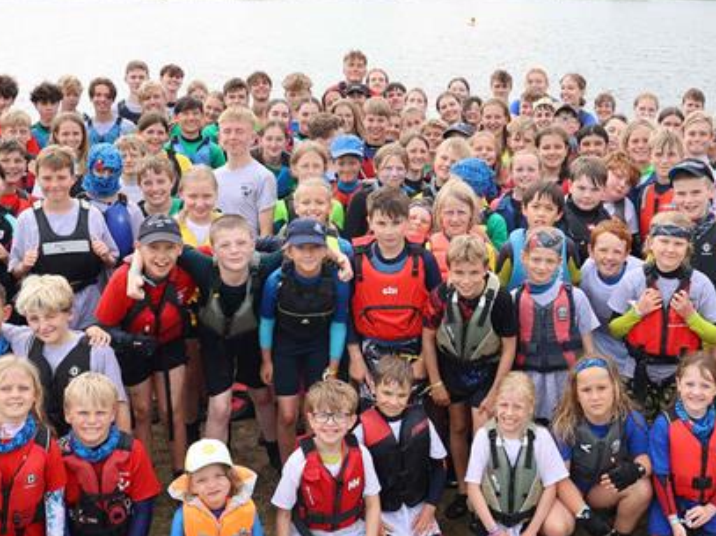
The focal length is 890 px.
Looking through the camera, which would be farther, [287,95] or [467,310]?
[287,95]

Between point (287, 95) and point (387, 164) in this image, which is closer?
point (387, 164)

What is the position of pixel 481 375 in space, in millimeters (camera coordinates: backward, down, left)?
(-5393, 659, -758)

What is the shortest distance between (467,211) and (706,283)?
1.54 meters

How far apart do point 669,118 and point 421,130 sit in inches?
97.2

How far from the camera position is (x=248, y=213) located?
22.9 feet

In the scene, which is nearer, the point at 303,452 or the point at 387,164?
the point at 303,452

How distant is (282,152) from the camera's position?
8.02m

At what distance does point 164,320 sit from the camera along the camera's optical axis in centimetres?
542

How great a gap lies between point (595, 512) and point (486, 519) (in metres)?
0.79

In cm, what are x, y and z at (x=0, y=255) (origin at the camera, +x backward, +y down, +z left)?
(-603, -8, 238)

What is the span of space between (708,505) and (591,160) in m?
2.50

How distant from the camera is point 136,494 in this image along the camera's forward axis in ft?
15.4

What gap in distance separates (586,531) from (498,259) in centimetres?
182

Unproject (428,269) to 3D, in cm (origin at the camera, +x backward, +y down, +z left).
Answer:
(-541, 1, -43)

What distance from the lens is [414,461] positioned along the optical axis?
4947 mm

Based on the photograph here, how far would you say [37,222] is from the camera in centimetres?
578

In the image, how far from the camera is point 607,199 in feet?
21.4

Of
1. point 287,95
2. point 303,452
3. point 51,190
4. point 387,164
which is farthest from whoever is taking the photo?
point 287,95

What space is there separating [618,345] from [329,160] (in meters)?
2.92

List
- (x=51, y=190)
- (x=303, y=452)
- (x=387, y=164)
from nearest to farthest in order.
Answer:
1. (x=303, y=452)
2. (x=51, y=190)
3. (x=387, y=164)

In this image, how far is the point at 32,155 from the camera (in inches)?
319

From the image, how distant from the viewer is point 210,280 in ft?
17.9
